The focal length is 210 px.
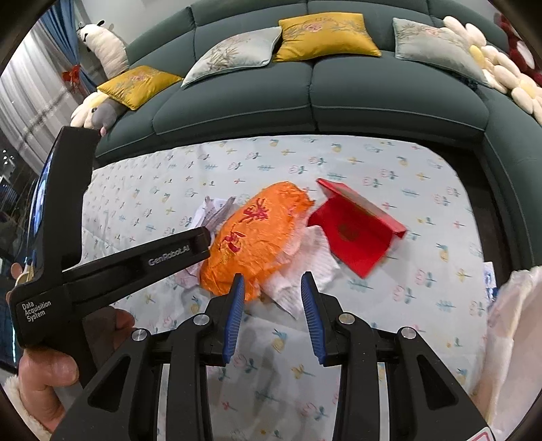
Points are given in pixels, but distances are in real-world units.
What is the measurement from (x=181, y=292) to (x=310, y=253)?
0.152m

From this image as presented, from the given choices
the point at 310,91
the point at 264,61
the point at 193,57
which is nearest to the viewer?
the point at 310,91

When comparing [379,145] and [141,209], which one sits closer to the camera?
[379,145]

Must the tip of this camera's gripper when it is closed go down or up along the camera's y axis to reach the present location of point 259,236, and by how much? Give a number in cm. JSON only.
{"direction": "up", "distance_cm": 2.9}

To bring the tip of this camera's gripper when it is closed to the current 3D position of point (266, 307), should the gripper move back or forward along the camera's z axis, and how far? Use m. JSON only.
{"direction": "forward", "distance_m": 0.060}

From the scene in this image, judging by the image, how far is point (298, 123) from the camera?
674mm

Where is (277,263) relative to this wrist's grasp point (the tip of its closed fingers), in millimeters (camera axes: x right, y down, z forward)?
(3, -7, 47)

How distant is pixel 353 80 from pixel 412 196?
1.747 ft

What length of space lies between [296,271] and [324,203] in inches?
3.45

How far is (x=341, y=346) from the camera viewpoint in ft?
0.220

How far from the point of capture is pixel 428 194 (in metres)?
0.206

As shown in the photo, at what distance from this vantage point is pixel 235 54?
630mm

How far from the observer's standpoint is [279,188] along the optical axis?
22.2cm

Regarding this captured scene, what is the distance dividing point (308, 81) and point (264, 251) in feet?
2.155

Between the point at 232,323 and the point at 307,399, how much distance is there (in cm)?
12.8

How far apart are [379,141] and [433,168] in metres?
0.091

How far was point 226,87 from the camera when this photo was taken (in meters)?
0.644

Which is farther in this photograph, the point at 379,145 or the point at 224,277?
the point at 379,145

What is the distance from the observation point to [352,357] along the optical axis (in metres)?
0.058

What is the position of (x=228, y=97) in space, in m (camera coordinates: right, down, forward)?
(-0.157, -0.467, 0.639)

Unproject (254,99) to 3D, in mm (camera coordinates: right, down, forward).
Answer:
(-60, -438, 621)

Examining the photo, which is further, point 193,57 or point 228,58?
point 193,57

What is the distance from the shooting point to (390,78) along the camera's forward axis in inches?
18.47

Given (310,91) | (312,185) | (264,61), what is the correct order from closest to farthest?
(312,185), (310,91), (264,61)

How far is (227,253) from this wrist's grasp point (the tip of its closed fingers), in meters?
0.076

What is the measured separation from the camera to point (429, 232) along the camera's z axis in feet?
0.601

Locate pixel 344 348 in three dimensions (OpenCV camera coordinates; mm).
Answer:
(27, 45, 66)
